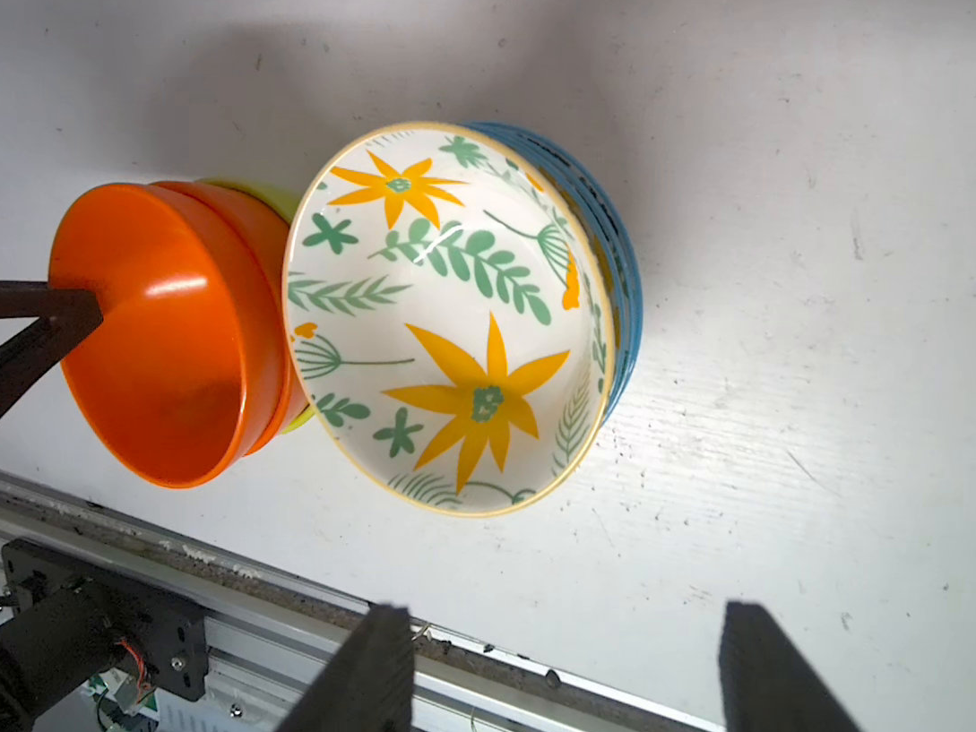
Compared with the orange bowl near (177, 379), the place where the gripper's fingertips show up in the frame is lower.
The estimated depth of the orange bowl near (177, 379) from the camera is 28.9 cm.
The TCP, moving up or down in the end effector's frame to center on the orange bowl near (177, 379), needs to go 7.5 cm down.
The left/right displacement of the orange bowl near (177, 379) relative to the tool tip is 18.6 cm to the left.
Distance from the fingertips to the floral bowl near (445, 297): 16.3 cm.
